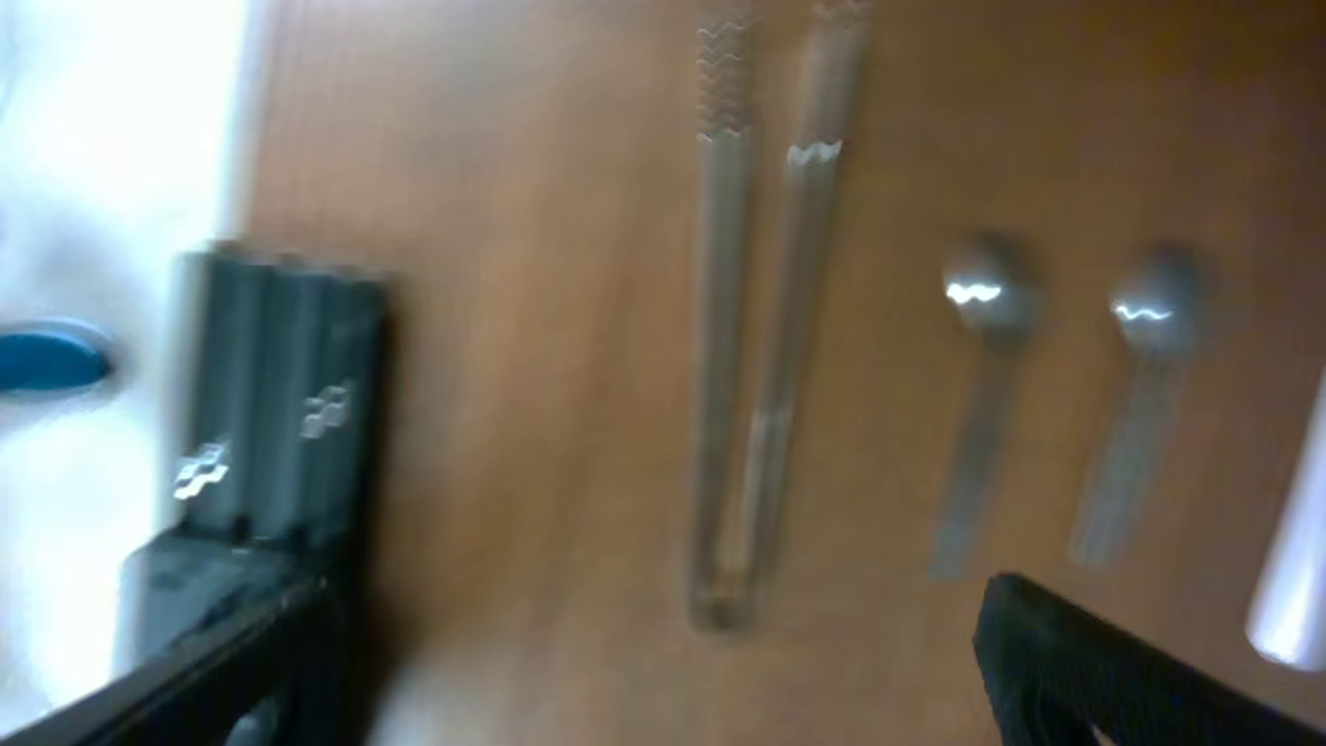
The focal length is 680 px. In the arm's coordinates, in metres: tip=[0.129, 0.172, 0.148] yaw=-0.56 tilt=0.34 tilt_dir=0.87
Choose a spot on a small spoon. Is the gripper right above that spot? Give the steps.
Small spoon: at (1157, 297)
Spot straight below the gripper: (641, 413)
Gap right in the image ≈ 0.200 m
Gap up in the image ≈ 0.045 m
Image right, in the arm's axes = (cos(yaw), sin(yaw)) = (cos(-0.56), sin(-0.56)) = (0.847, -0.531)
Image up, in the arm's axes = (-sin(yaw), cos(yaw)) = (0.531, 0.847)
Move = gap right * image right + gap up * image up = 0.200 * (0.847, -0.531) + 0.045 * (0.531, 0.847) = (0.193, -0.068) m
Goal = tip + move = (0.129, 0.172) + (0.193, -0.068) = (0.322, 0.104) m
Length of the move = sqrt(0.193^2 + (-0.068)^2) = 0.205 m
Lined up (within 0.02 m)? 0.205 >= 0.02, so no
